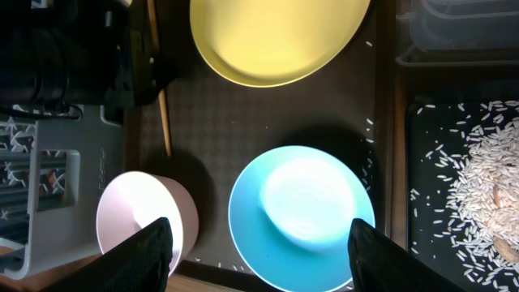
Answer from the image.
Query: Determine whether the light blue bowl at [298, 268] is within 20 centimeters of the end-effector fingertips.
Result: yes
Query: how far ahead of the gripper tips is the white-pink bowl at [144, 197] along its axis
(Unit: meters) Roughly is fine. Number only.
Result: 0.19
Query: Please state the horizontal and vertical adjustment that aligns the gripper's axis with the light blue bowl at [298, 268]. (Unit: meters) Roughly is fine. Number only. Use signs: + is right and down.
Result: (0.04, 0.13)
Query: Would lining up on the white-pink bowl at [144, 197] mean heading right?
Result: no
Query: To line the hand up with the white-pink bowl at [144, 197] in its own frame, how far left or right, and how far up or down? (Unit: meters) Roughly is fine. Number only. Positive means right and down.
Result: (-0.14, 0.12)
